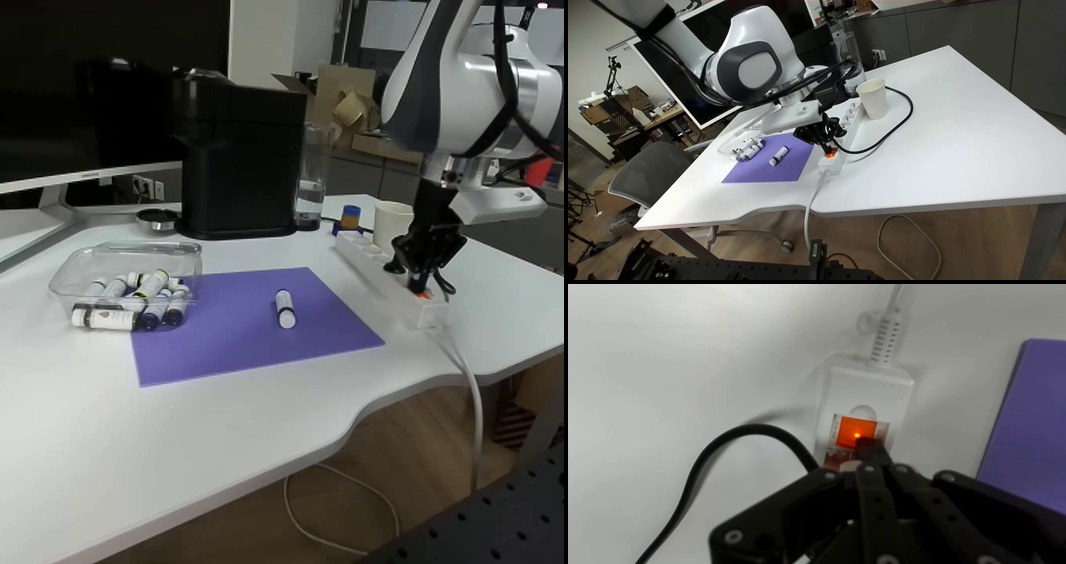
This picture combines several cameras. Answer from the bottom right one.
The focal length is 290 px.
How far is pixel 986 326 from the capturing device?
0.588 ft

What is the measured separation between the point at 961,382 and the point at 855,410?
8.1 centimetres

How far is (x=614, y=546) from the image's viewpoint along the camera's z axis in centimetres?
26.6

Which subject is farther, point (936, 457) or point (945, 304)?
point (936, 457)

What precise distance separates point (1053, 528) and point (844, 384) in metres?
0.109

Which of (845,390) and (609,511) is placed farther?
(609,511)

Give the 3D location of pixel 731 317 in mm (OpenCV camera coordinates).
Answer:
(-55, -68, 180)

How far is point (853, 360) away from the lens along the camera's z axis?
7.08 inches

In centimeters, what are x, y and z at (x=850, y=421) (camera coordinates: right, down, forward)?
(1.9, -0.2, 17.2)

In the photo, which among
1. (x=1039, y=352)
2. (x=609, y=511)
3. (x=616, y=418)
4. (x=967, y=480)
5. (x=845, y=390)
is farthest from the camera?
(x=609, y=511)

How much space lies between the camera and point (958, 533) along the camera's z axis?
3.17 inches

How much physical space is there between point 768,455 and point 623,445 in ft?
0.372

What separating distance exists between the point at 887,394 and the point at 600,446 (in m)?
0.220

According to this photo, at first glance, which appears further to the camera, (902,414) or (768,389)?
(768,389)

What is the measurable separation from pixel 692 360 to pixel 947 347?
16.8 cm

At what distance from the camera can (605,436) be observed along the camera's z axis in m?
0.219

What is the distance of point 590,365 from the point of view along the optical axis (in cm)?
19.6

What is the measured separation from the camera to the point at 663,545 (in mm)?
263

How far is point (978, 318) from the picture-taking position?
6.97 inches

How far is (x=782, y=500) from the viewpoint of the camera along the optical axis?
103 millimetres

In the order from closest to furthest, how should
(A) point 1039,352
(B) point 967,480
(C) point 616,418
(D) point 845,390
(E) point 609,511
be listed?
(B) point 967,480, (D) point 845,390, (A) point 1039,352, (C) point 616,418, (E) point 609,511

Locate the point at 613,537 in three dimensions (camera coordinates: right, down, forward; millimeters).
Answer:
(-188, 103, 262)

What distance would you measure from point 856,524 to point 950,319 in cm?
14.7
